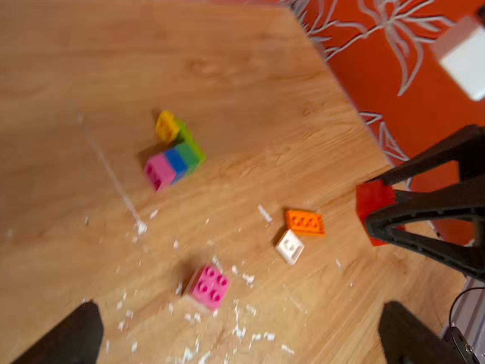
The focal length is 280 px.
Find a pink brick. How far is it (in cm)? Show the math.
Location: (159, 172)
Endpoints: (150, 158), (168, 186)
Apparent size = sqrt((168 - 150)^2 + (186 - 158)^2) = 33 px
True size ≈ 3.8 cm
Distance = focal length * true size / apparent size = 280 * 3.8 / 33 = 32.2 cm
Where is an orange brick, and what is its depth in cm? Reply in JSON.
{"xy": [306, 223], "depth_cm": 43.0}
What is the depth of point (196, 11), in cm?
55.6
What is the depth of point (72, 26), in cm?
40.7
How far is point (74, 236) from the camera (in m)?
0.29
